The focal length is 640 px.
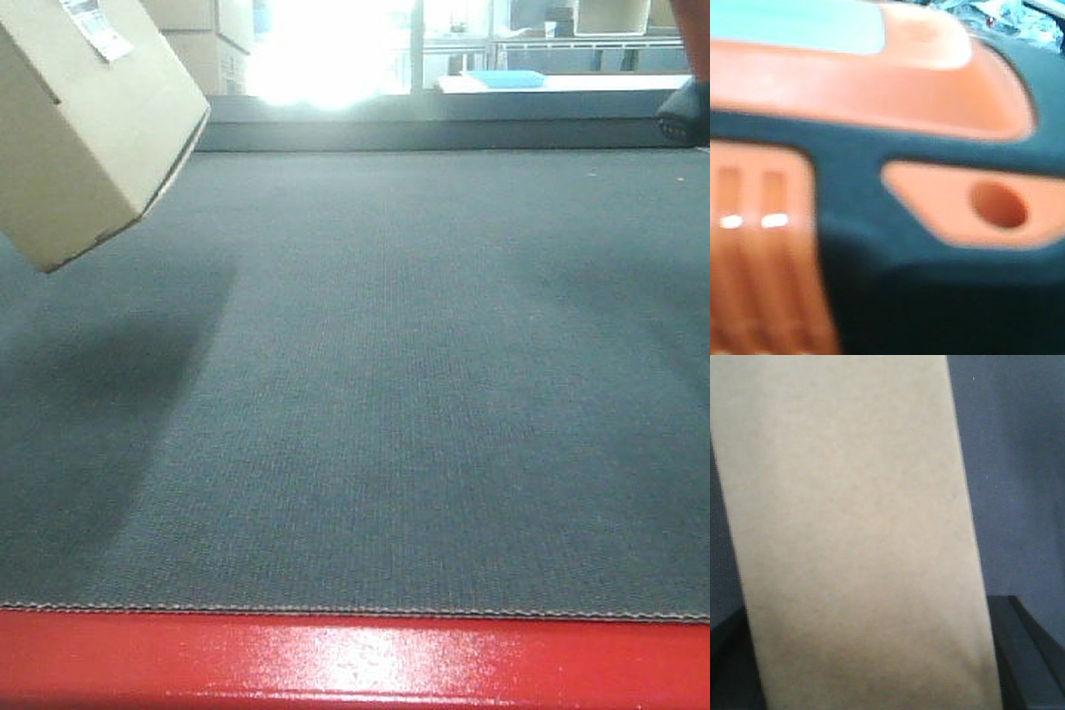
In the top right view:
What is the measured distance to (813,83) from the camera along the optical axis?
2.72 inches

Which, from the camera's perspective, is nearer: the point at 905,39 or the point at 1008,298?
the point at 1008,298

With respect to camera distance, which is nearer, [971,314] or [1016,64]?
[971,314]

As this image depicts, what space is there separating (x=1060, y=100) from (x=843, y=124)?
2.7cm

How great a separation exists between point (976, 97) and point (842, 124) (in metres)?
0.017

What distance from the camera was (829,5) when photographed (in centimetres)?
9.2

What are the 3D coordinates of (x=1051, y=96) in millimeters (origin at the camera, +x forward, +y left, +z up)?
(75, -19, 9)

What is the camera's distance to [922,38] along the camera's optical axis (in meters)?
0.083

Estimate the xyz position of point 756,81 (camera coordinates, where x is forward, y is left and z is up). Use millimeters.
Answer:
(68, 14, 10)

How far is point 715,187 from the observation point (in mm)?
58

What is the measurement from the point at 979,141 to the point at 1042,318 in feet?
0.059

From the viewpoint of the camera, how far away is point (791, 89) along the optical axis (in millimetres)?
67

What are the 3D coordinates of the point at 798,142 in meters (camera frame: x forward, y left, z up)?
(0.062, 0.009, 0.003)

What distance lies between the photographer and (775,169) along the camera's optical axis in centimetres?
6.0

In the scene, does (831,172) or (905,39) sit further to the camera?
(905,39)

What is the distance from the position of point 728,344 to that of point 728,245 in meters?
0.012

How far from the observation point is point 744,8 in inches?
3.34

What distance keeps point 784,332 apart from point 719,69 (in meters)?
0.028

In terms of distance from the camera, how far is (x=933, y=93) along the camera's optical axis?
0.071 meters

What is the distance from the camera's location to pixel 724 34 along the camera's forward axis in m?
0.075

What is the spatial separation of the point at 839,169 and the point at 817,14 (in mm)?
34
